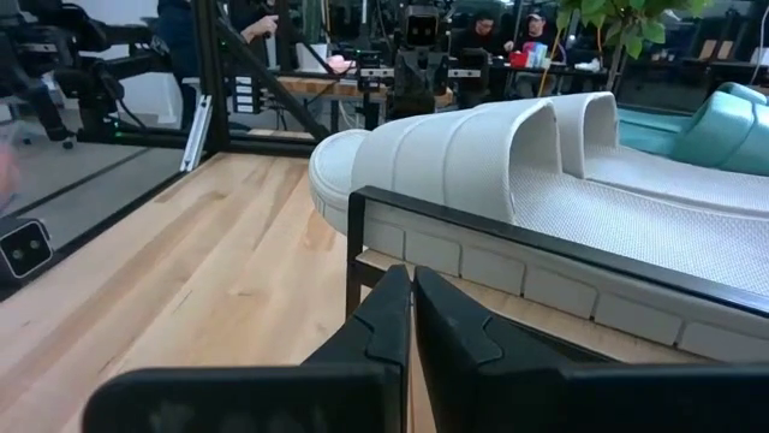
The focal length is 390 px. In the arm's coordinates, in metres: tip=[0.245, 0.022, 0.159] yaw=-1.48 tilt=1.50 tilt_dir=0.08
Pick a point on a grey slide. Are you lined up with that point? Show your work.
Grey slide: at (553, 181)
Spot straight below the gripper: below the image
Error right in the image: about 0.082 m
Error up in the image: about 0.107 m
Image right, in the arm's axes = (cos(yaw), sin(yaw)) = (cos(-1.48), sin(-1.48)) = (0.091, -0.996)
Image up, in the arm's axes = (-sin(yaw), cos(yaw)) = (0.996, 0.091)
Move = error right * image right + error up * image up = 0.082 * (0.091, -0.996) + 0.107 * (0.996, 0.091) = (0.114, -0.072) m
Goal = tip + move = (0.245, 0.022) + (0.114, -0.072) = (0.359, -0.050) m
Length of the move = sqrt(0.114^2 + (-0.072)^2) = 0.135 m
Lined up (within 0.02 m)? 0.135 >= 0.02, so no
